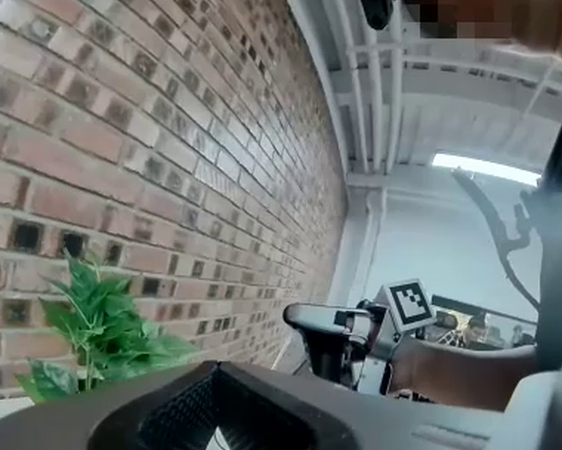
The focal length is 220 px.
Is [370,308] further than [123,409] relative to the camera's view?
Yes

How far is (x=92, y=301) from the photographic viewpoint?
0.200 meters

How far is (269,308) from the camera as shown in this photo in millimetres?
1095

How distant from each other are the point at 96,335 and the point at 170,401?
0.765 ft

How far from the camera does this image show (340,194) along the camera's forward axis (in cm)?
259.7

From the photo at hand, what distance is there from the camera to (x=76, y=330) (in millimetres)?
169

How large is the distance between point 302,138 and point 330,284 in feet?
7.692

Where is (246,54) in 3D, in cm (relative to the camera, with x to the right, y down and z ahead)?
(-7.8, -55.1, 64.6)

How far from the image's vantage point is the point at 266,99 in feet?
2.602

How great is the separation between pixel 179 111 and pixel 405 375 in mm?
598

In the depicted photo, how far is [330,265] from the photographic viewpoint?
2759 mm

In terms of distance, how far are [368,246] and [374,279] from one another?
422mm

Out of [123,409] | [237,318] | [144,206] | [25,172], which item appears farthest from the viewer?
[237,318]

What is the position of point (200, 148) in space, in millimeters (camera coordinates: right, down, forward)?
(-185, -190, 511)

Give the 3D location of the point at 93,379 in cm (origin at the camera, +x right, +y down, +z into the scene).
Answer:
(-23.4, 20.3, 18.0)

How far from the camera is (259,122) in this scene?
2.491 feet

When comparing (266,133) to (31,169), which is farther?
(266,133)

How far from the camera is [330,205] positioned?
2.116m

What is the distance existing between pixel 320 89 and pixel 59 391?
179.6cm

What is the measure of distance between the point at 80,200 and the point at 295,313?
36.7 centimetres

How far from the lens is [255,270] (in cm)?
86.6

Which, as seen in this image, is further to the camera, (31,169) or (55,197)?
(55,197)

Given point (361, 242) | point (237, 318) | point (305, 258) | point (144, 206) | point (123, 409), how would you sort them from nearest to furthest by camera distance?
point (123, 409) < point (144, 206) < point (237, 318) < point (305, 258) < point (361, 242)
